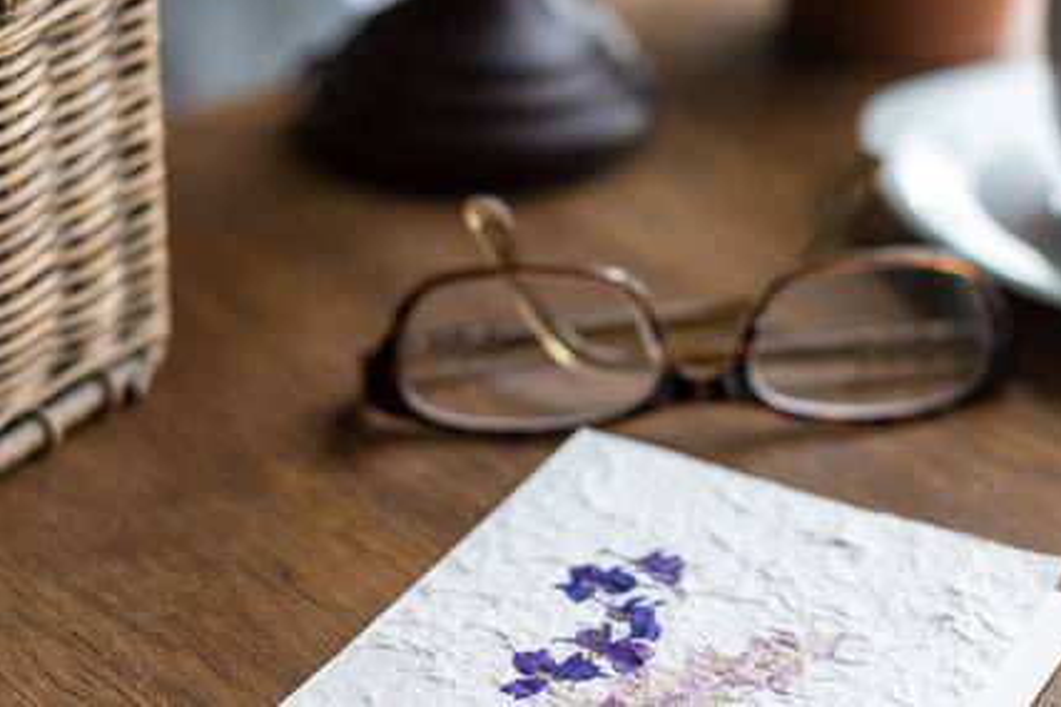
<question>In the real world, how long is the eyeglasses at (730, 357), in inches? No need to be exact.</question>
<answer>Around 6 in</answer>
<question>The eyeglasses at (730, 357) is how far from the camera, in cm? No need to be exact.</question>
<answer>Around 73 cm</answer>
